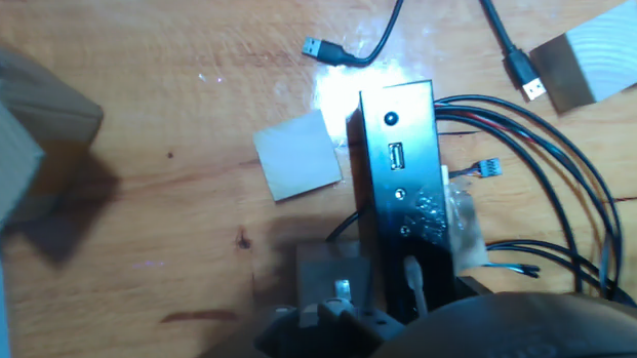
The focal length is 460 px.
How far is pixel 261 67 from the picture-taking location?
350mm

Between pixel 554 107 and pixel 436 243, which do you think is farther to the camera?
pixel 554 107

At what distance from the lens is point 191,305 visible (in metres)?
0.36

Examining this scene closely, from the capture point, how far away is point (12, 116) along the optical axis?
0.769 ft

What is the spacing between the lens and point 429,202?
27.1cm

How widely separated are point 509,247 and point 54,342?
36.2 centimetres

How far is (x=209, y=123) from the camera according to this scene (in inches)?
13.94

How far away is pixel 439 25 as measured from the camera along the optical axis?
344 millimetres

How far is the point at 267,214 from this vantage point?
357mm

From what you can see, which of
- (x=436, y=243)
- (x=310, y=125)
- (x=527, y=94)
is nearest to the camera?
(x=436, y=243)

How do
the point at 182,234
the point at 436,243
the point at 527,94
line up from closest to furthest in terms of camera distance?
1. the point at 436,243
2. the point at 527,94
3. the point at 182,234

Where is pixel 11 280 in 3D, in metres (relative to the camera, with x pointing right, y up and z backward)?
(-0.241, -0.080, -0.367)

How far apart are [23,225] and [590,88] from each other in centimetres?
41.8

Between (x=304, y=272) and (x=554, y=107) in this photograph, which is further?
(x=554, y=107)

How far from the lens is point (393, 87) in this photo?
26.8 cm

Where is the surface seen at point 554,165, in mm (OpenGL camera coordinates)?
(177, 10, -348)

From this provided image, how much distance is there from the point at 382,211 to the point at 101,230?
0.23 m

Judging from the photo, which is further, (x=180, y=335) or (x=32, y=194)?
(x=180, y=335)

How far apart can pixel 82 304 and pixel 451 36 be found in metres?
0.35

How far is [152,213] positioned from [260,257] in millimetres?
90

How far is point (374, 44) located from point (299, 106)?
7.3 centimetres

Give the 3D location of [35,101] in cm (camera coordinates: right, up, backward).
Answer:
(-16.5, 4.6, -27.4)

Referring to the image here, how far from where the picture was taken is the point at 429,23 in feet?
1.13
